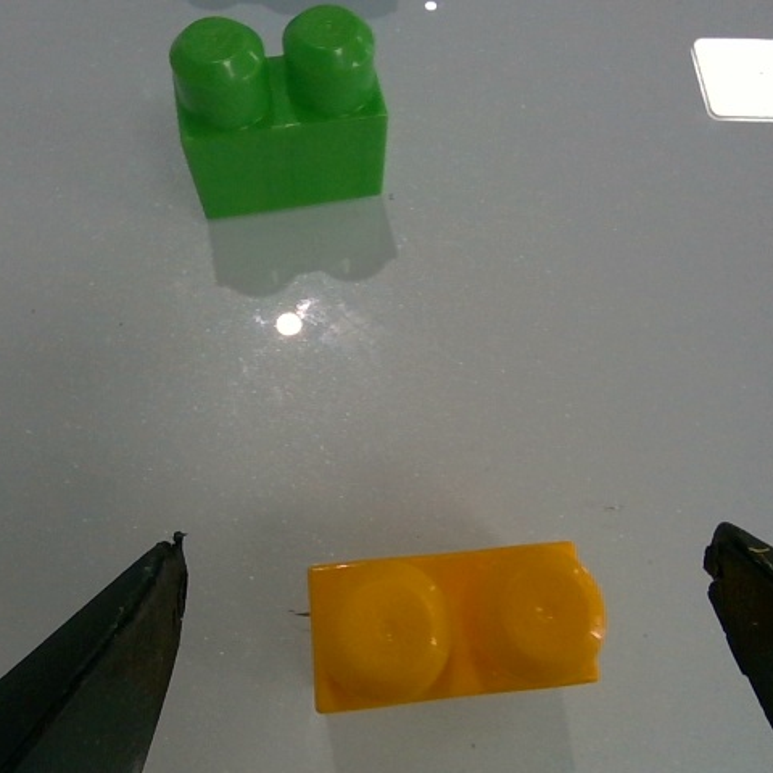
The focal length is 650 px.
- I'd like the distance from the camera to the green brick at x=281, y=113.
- about 19.4 centimetres
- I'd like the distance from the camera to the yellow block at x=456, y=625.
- about 13.4 centimetres
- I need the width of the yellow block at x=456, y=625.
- about 2.9 centimetres
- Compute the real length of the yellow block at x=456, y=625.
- about 5.8 centimetres
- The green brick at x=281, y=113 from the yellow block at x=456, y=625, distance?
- about 15.3 centimetres
